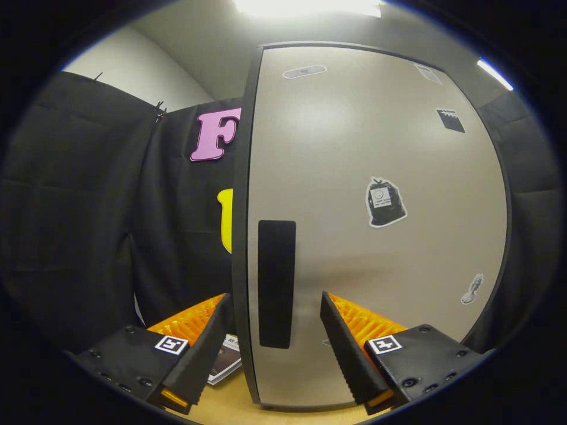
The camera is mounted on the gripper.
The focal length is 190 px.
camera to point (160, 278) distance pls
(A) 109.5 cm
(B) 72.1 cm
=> (B) 72.1 cm
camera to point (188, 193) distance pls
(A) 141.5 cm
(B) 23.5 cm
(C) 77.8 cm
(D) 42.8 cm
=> (C) 77.8 cm
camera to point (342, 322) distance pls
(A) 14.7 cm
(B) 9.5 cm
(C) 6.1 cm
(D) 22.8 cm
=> (B) 9.5 cm
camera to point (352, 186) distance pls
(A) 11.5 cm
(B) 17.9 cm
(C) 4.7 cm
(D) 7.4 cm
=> (B) 17.9 cm
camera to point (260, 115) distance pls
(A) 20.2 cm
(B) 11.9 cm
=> (A) 20.2 cm
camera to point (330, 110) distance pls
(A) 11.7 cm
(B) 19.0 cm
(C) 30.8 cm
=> (B) 19.0 cm
